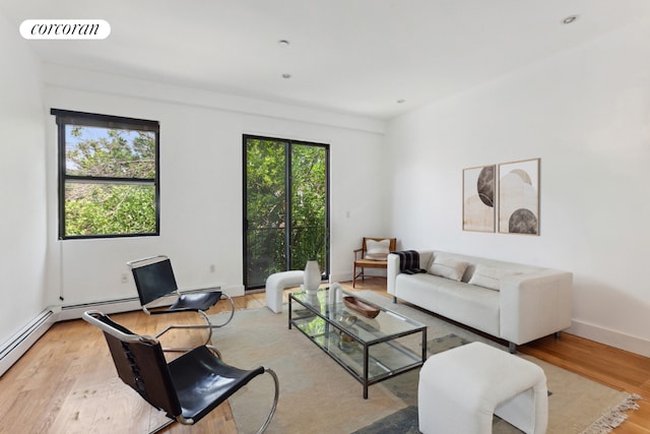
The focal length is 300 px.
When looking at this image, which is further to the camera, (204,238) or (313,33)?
(204,238)

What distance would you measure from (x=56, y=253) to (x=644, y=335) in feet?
19.5

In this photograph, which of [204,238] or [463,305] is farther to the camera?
[204,238]

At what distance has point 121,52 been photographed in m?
3.10

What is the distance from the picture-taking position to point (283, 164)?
4.88 m

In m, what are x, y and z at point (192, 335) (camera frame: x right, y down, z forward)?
(-1.35, 1.21, 3.09)

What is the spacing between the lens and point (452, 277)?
3.63m

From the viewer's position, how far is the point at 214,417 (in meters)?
1.88

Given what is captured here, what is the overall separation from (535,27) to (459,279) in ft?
8.52

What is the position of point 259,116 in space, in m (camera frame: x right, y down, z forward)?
(-0.99, -1.52, 4.58)

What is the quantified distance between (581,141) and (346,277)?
3707 millimetres

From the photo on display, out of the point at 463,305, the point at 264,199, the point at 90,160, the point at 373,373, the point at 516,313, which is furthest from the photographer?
the point at 264,199

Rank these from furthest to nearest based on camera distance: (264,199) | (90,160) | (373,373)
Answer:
(264,199) → (90,160) → (373,373)

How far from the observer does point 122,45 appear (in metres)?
2.96

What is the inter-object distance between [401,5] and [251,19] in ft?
4.11

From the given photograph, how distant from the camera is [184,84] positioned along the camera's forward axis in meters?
3.95

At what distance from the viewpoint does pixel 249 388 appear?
216 cm

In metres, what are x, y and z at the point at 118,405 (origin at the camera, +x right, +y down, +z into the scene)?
(-1.36, 1.24, 1.99)

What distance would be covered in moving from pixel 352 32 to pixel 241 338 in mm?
3086

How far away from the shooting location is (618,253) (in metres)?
2.77

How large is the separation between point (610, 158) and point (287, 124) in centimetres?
393

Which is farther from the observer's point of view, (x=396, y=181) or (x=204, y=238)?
(x=396, y=181)

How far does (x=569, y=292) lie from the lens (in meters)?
2.93
